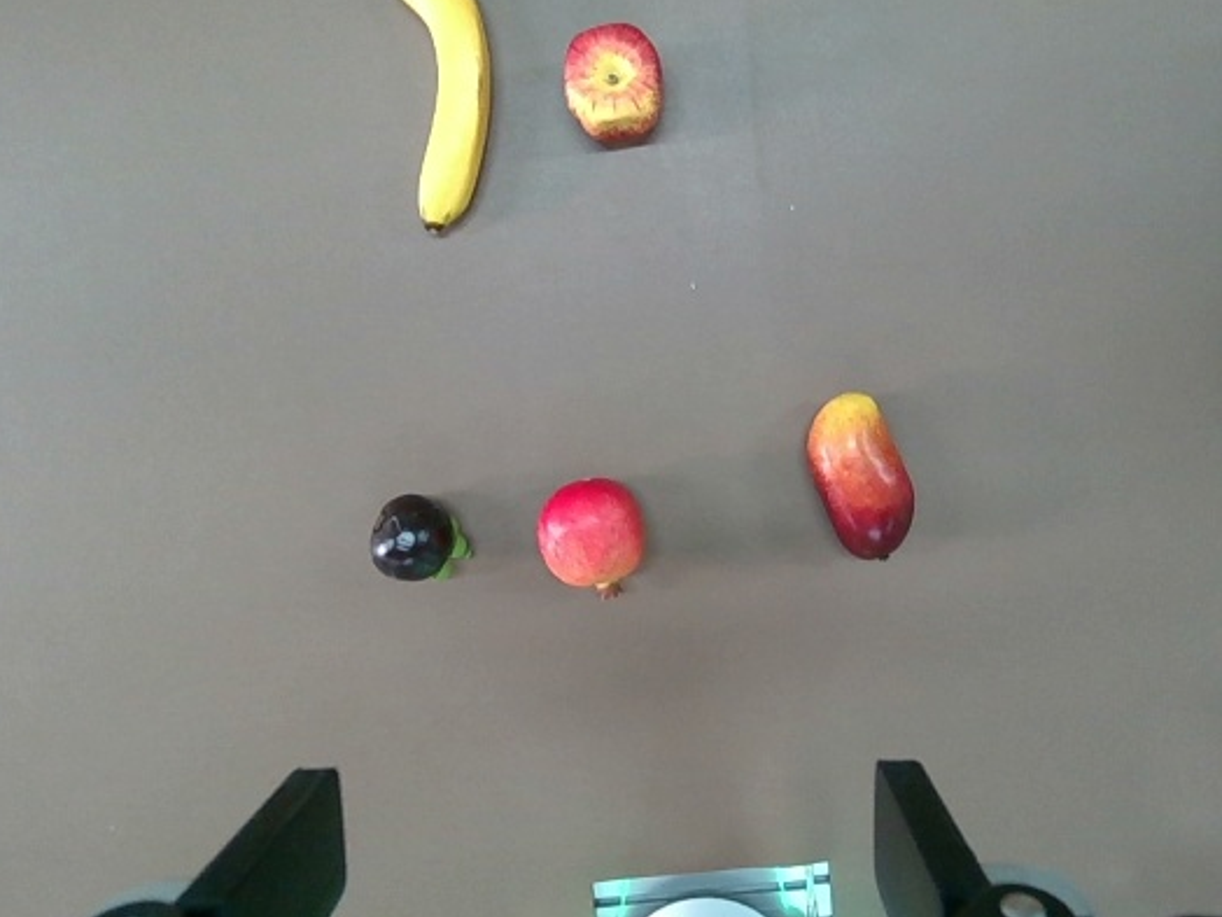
How wide is the red apple at (614, 78), so I know how far to open the claw?
Answer:
6.1 cm
